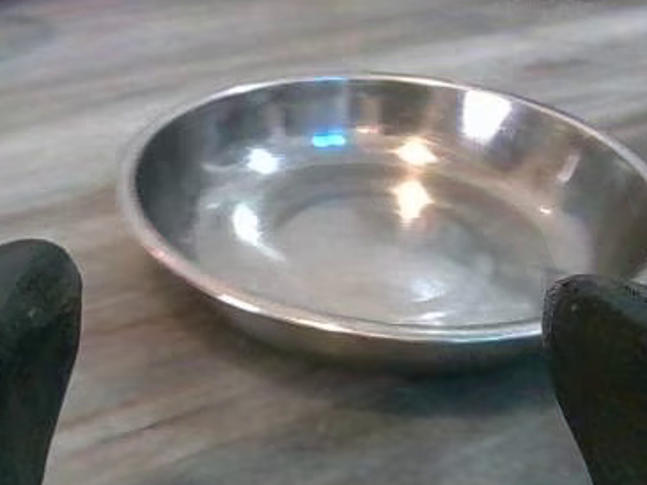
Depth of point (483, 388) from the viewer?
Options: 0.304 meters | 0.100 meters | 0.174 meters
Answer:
0.174 meters
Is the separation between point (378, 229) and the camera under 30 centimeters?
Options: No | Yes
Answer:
Yes
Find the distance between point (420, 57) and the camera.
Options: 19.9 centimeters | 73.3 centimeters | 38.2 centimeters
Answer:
38.2 centimeters
